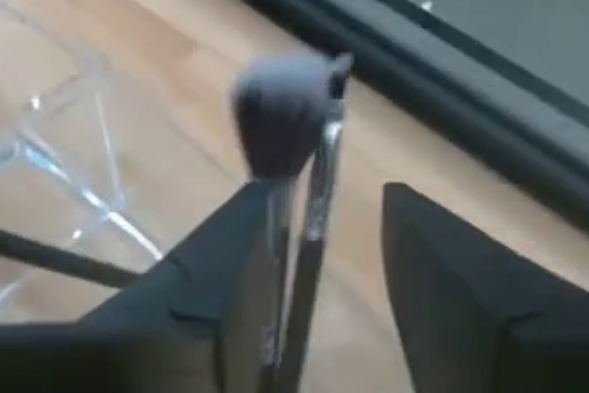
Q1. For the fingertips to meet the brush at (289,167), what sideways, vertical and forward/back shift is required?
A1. Looks like 0.8 centimeters left, 0.5 centimeters up and 0.8 centimeters forward.

